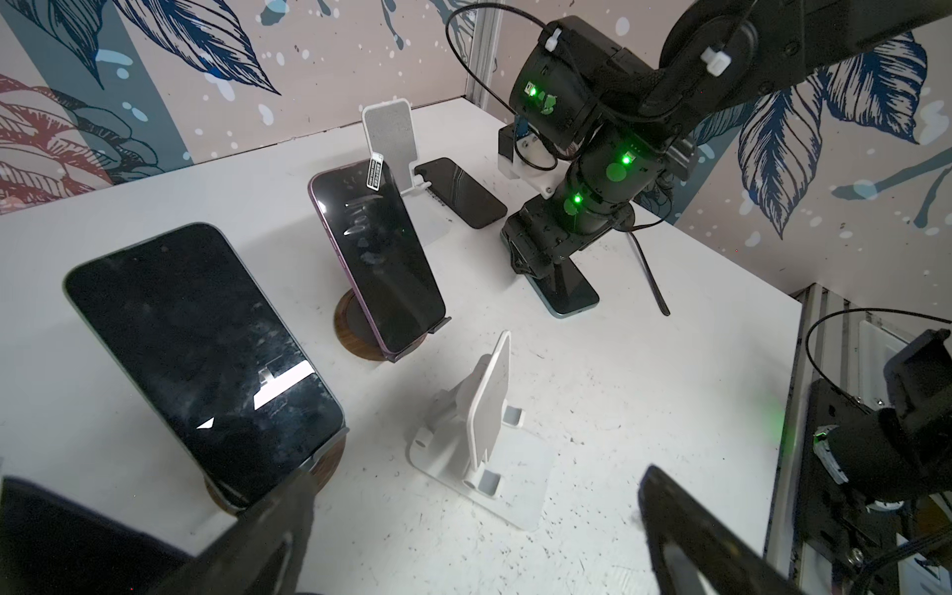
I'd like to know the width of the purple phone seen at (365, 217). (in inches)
Somewhere near 2.7 inches.
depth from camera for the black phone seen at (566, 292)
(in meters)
That's 0.405 meters.
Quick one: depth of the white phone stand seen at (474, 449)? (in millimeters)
It's 199 millimeters away.
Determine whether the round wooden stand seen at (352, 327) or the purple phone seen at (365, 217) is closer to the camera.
The closer one is the purple phone.
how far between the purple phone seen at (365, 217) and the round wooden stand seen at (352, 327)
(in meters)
I'd say 0.105 meters.
